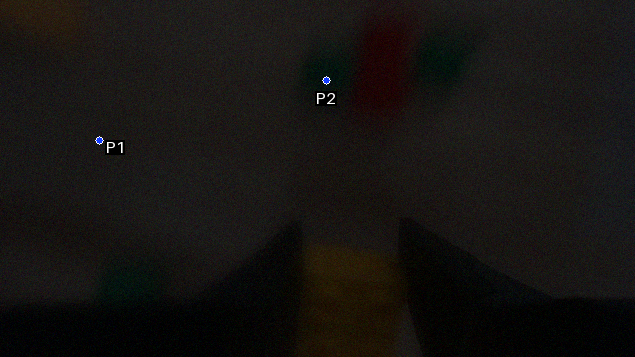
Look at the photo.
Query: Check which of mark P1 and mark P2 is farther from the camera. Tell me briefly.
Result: Mark P1, I'd say.
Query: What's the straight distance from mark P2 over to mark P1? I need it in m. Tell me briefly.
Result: ~0.177 meters
